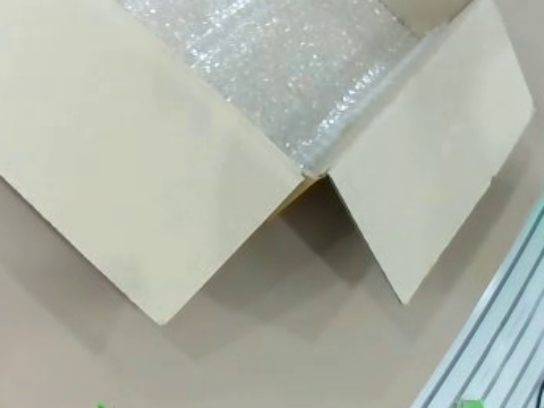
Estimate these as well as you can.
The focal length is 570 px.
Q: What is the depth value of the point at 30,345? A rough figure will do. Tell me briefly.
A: About 36 cm.
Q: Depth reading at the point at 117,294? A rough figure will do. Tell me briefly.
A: It's roughly 39 cm from the lens.
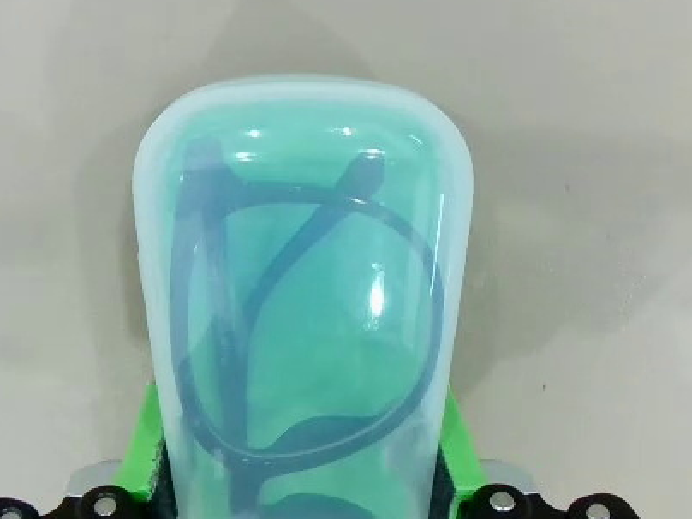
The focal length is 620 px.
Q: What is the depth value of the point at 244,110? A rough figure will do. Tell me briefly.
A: About 10 cm.
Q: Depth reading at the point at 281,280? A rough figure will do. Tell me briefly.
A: It's roughly 11 cm from the lens.
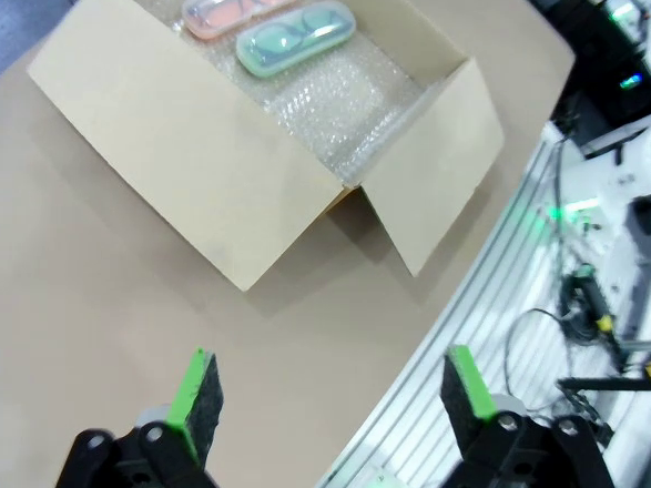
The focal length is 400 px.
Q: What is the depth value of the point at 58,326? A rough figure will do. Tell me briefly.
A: About 33 cm.
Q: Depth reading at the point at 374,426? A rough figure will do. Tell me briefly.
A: It's roughly 57 cm from the lens.
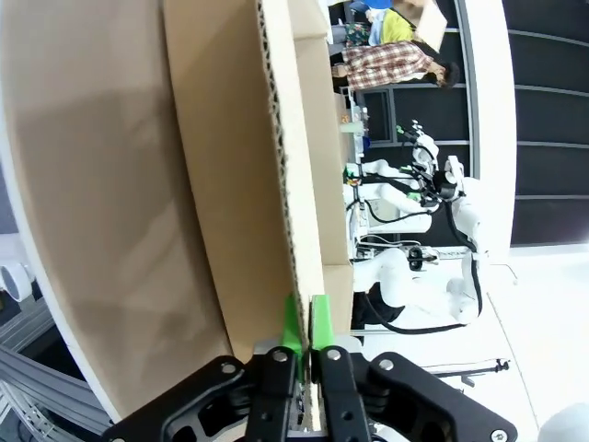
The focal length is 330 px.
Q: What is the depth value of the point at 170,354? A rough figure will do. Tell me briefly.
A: About 22 cm.
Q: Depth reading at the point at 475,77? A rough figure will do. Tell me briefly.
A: It's roughly 391 cm from the lens.
